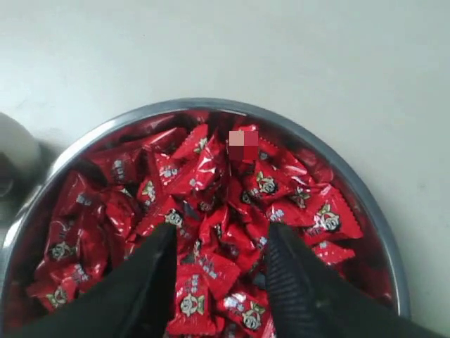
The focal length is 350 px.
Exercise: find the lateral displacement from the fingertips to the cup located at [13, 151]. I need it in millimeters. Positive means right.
-126
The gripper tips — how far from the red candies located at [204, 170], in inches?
3.6
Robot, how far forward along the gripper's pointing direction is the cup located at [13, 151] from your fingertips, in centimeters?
9.9
